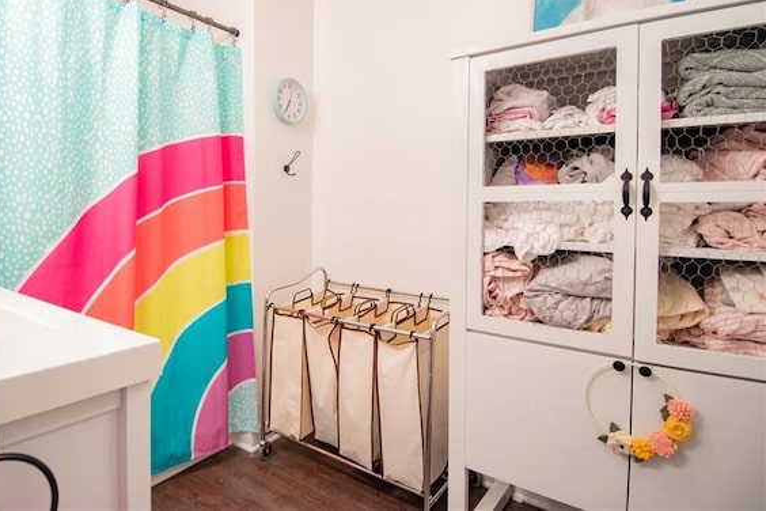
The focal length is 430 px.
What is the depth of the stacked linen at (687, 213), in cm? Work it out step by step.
Edges: (683, 155), (680, 247)
Real size ≈ 24.7 cm
Size in pixels = √((683 − 680)² + (247 − 155)²) = 92 px
Distance from the camera = focal length × real size ÷ size in pixels = 430 × 24.7 ÷ 92 = 115.4 cm
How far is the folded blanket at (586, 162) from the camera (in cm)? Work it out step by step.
Edges: (559, 170), (614, 168)
Real size ≈ 16.7 cm
Size in pixels = √((614 − 559)² + (170 − 168)²) = 55 px
Distance from the camera = focal length × real size ÷ size in pixels = 430 × 16.7 ÷ 55 = 130.6 cm
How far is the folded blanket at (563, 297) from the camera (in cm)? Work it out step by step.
Edges: (524, 292), (612, 292)
Real size ≈ 26.1 cm
Size in pixels = 612 − 524 = 88 px
Distance from the camera = focal length × real size ÷ size in pixels = 430 × 26.1 ÷ 88 = 127.5 cm
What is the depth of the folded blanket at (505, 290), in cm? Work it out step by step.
Edges: (507, 250), (507, 318)
Real size ≈ 22.2 cm
Size in pixels = 318 − 250 = 68 px
Distance from the camera = focal length × real size ÷ size in pixels = 430 × 22.2 ÷ 68 = 140.4 cm
